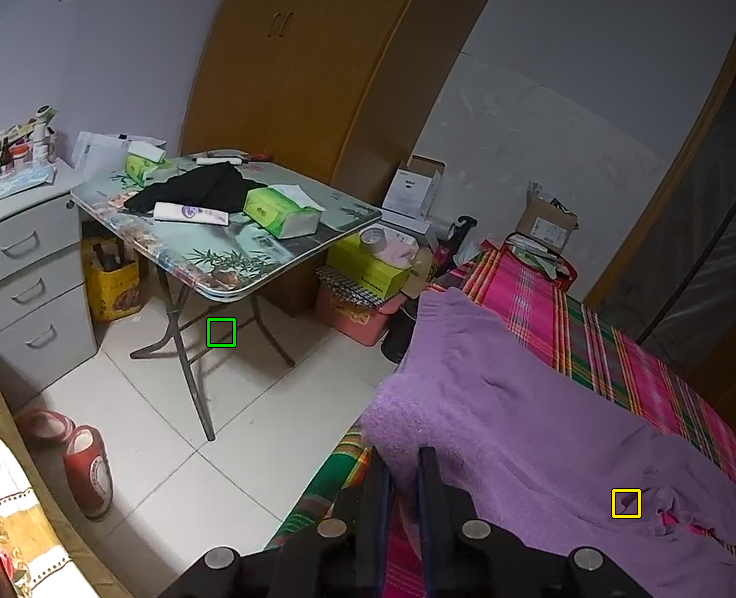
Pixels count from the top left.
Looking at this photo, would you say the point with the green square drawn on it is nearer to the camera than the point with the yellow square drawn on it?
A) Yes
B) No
B
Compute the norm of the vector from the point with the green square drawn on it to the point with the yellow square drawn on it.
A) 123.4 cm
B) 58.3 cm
A
